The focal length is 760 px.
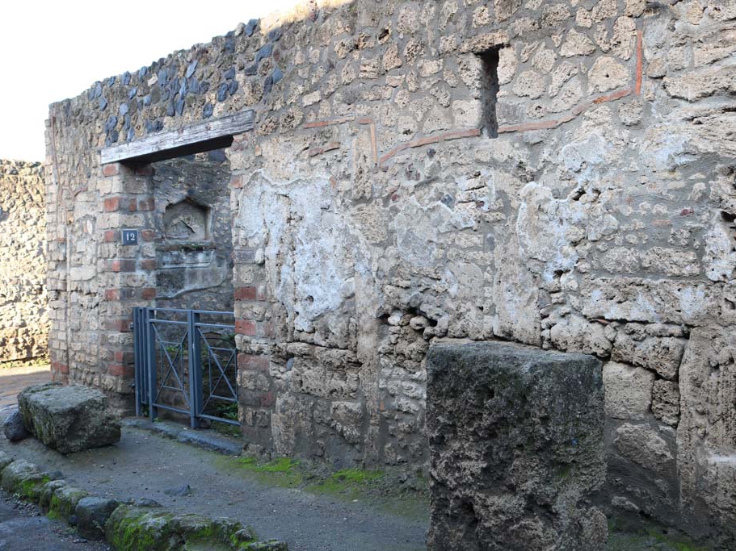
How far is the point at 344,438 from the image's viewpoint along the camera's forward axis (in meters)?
4.70

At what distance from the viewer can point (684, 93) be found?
10.2 feet

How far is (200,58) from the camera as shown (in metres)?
5.73

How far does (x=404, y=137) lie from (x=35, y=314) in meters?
8.08

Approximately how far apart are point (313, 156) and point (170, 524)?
93.6 inches

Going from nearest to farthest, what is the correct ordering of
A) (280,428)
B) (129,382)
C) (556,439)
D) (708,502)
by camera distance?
(556,439) < (708,502) < (280,428) < (129,382)

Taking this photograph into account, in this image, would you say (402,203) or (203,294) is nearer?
(402,203)

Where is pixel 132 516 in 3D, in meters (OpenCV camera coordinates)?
(-1.17, 1.19, 3.80)

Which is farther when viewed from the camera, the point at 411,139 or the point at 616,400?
the point at 411,139

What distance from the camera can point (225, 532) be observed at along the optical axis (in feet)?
11.5

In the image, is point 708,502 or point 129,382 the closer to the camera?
point 708,502

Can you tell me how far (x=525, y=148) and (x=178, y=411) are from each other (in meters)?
3.99

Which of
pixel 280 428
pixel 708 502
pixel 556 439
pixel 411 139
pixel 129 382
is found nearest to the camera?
pixel 556 439

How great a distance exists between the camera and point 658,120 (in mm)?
3195

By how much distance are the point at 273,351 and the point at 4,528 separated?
188cm

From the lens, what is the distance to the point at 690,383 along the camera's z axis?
3109 millimetres

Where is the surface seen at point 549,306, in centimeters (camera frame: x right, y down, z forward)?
(87, 15, 361)

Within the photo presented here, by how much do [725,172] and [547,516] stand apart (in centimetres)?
153

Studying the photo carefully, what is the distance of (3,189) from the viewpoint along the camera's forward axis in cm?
1035

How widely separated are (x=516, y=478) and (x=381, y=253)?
2.03 m

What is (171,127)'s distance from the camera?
6.05 m

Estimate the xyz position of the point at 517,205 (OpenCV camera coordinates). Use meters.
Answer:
(0.73, -0.35, 3.73)

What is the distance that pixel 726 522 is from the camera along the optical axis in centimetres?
304
